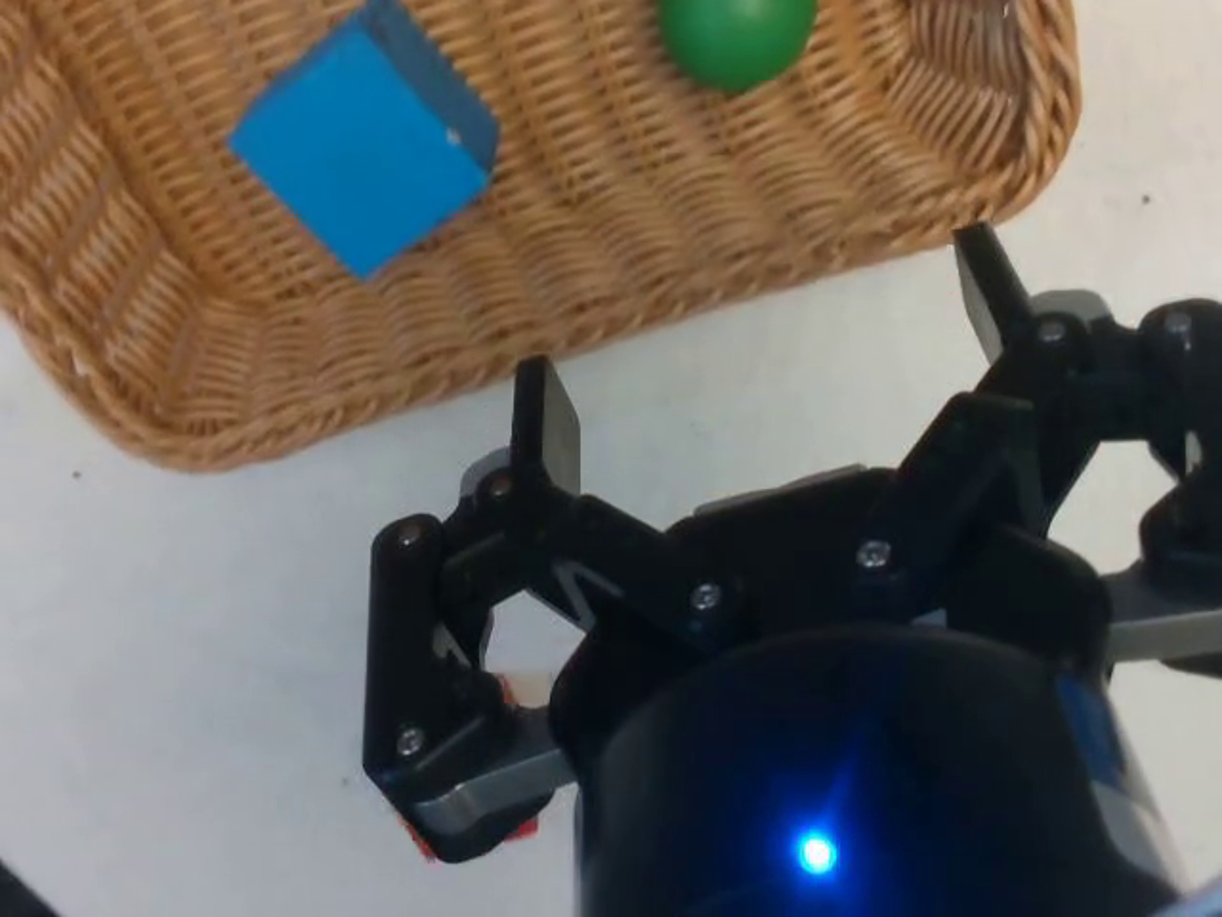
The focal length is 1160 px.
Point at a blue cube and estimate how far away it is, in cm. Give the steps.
Location: (371, 138)
Opposite edges: (292, 209), (456, 71)
Span in the image = √((456 - 292)² + (209 - 71)²) = 214 px
True span ≈ 6.1 cm
Distance from the camera = focal length × true span / span in the image = 1160 × 6.1 / 214 = 33.1 cm
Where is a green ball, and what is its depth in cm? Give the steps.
Location: (732, 46)
Opposite edges: (667, 45), (804, 45)
Span in the image = 804 - 667 = 137 px
True span ≈ 3.8 cm
Distance from the camera = focal length × true span / span in the image = 1160 × 3.8 / 137 = 32.2 cm
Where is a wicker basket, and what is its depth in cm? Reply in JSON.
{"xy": [652, 199], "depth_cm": 35.7}
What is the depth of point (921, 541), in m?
0.136
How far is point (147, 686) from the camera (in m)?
0.494
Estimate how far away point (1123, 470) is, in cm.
44.3
